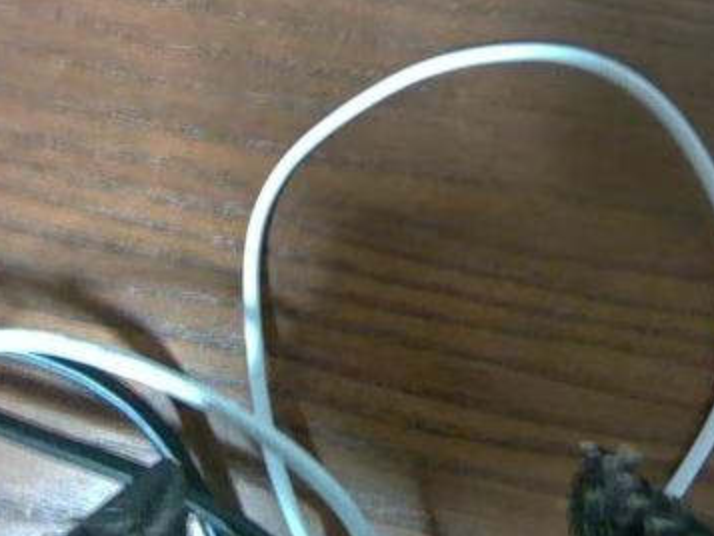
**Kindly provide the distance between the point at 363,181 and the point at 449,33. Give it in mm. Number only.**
34

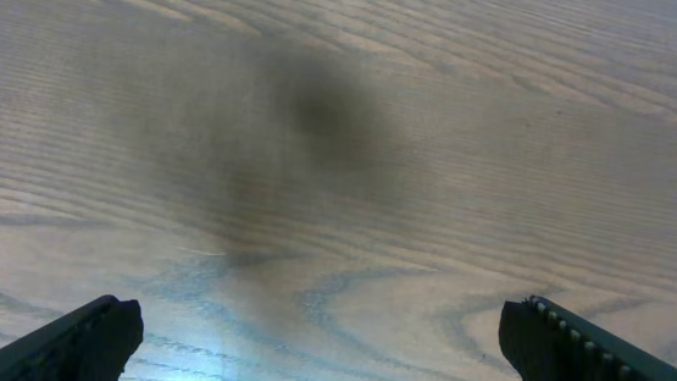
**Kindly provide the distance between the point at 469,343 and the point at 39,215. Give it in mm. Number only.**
332

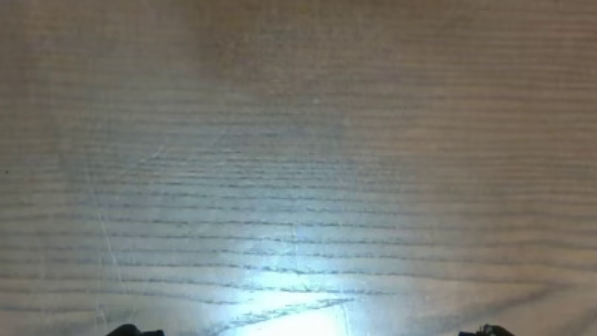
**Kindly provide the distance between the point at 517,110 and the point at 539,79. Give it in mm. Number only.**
17

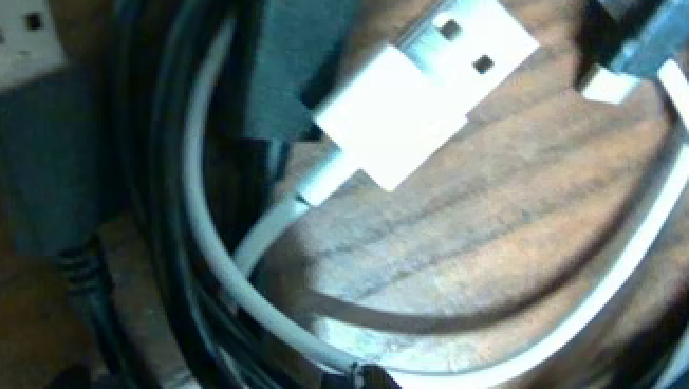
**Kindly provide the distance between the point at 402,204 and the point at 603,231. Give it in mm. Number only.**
39

